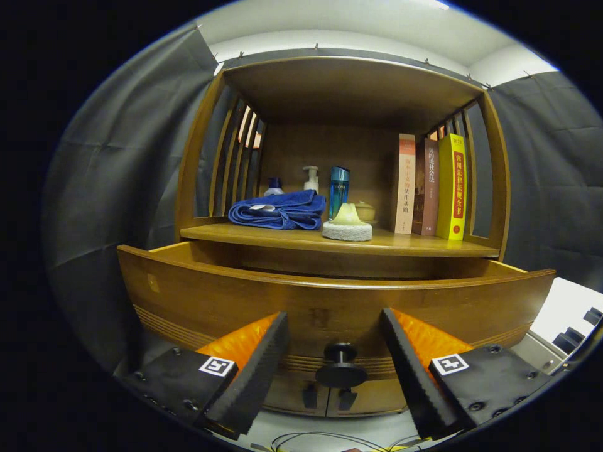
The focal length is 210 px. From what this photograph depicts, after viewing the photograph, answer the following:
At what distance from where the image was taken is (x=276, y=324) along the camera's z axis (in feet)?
0.405

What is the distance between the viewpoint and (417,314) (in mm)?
130

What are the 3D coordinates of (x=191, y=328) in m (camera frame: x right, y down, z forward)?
(-0.120, 0.118, 0.167)

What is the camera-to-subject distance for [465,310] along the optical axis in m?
0.122

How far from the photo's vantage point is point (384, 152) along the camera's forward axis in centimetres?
60.5

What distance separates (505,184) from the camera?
212 millimetres

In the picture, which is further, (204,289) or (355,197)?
(355,197)

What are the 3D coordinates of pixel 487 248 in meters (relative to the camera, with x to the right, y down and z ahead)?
(0.322, 0.042, 0.248)

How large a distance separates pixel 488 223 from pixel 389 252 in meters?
1.064

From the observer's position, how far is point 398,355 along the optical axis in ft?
0.269

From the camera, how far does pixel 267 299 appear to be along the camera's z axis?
0.149m

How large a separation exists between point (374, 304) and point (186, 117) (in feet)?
4.565

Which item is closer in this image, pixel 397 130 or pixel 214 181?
pixel 214 181

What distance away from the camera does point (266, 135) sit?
667mm

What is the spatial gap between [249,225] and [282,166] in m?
0.335

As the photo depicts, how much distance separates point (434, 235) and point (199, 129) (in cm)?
59.1

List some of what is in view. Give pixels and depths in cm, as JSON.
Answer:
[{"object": "tall blue bottle", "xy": [338, 188], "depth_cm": 57.8}, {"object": "countertop", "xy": [429, 245], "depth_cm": 28.6}, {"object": "small bottle", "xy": [273, 186], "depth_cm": 63.6}, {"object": "white pump bottle", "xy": [311, 177], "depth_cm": 62.3}, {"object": "folded blue towel", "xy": [278, 210], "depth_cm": 39.6}]

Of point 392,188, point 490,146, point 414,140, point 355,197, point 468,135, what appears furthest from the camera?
point 355,197
